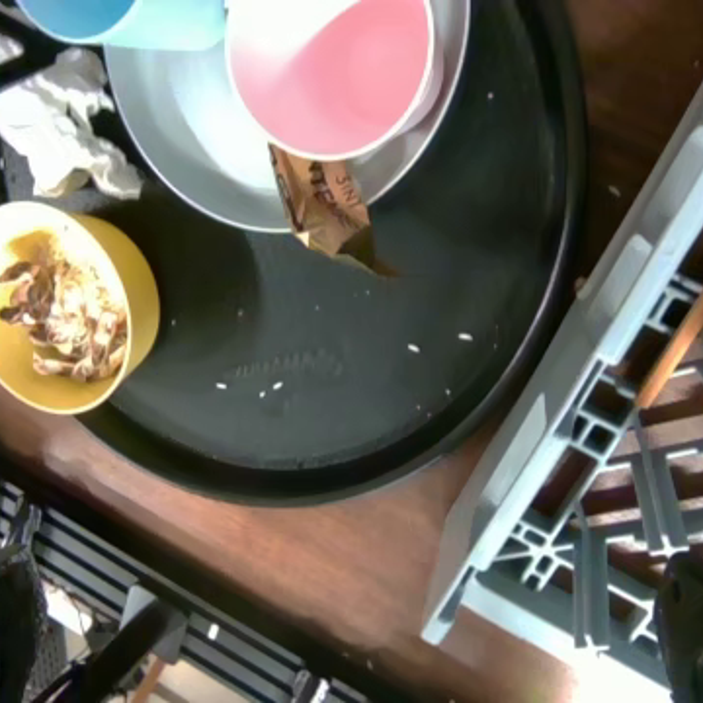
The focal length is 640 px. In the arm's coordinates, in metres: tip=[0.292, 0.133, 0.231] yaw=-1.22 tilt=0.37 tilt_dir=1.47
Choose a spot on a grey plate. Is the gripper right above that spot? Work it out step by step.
Grey plate: pixel (196, 133)
Where the gripper would land: (500, 299)
Offset right in the image: about -0.166 m
Offset up in the image: about 0.080 m
Image right, in the arm's axes = (cos(yaw), sin(yaw)) = (cos(-1.22), sin(-1.22)) = (0.344, -0.939)
Image up, in the arm's axes = (-sin(yaw), cos(yaw)) = (0.939, 0.344)
Move = offset right * image right + offset up * image up = -0.166 * (0.344, -0.939) + 0.080 * (0.939, 0.344) = (0.018, 0.183) m
New position = tip + move = (0.292, 0.133) + (0.018, 0.183) = (0.310, 0.316) m
Distance to move = sqrt(0.018^2 + 0.183^2) = 0.184 m
Lined up (within 0.02 m)? 0.184 >= 0.02, so no
